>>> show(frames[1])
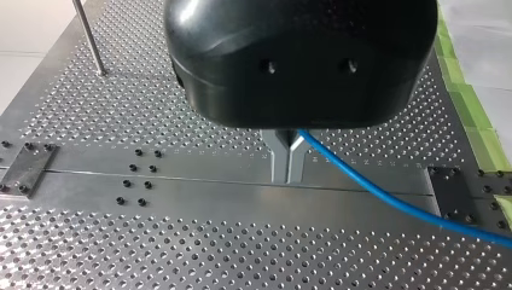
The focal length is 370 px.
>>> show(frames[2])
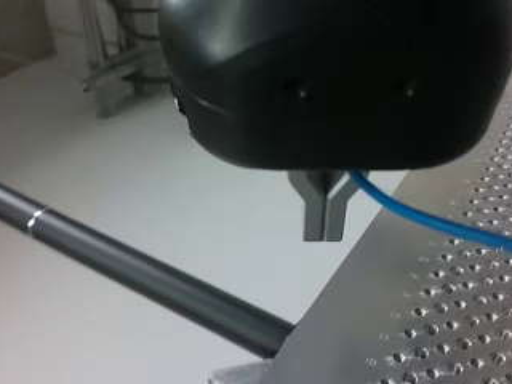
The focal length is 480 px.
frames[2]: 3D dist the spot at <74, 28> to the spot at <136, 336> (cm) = 168.3
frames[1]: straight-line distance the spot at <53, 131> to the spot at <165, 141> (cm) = 18.5
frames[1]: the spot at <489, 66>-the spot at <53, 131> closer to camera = spot at <53, 131>
